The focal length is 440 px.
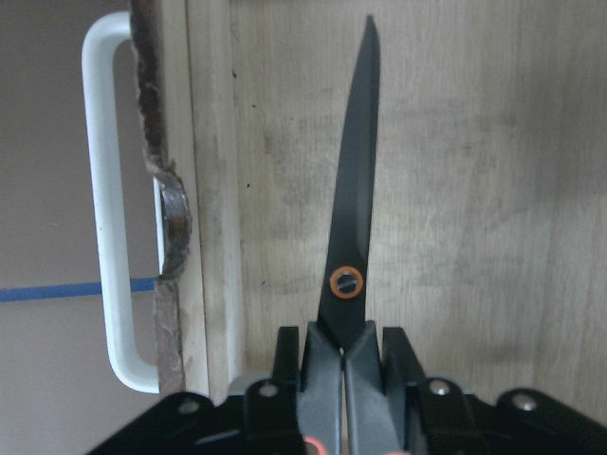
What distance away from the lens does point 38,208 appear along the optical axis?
1.103 ft

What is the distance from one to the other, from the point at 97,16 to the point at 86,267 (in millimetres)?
186

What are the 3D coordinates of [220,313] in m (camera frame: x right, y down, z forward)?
(-0.040, 0.038, 0.198)

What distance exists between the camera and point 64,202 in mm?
336

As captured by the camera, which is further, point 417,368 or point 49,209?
point 49,209

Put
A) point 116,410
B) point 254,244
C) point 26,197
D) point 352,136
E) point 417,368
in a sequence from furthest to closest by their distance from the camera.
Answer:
1. point 116,410
2. point 26,197
3. point 254,244
4. point 352,136
5. point 417,368

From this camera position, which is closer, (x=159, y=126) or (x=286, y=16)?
(x=159, y=126)

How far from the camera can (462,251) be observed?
8.79 inches

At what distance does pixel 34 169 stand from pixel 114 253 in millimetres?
184

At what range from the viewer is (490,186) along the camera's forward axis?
216 millimetres

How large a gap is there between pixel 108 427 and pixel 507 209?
13.94 inches

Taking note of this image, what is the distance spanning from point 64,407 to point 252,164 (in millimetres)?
290

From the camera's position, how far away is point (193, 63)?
0.573 ft

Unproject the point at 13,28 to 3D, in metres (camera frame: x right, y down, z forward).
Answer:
(-0.212, -0.141, 0.313)

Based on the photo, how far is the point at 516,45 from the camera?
0.668 ft

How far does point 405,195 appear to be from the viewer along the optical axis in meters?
0.220

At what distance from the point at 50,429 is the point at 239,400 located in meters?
0.349

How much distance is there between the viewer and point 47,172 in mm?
332

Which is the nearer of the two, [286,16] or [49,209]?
[286,16]

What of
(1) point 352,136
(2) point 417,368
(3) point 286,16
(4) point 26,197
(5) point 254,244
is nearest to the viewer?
(2) point 417,368

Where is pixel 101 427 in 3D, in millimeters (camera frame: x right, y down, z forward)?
(-176, 167, 369)

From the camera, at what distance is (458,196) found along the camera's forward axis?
0.715 feet

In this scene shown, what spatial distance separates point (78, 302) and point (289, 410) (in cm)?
30.9
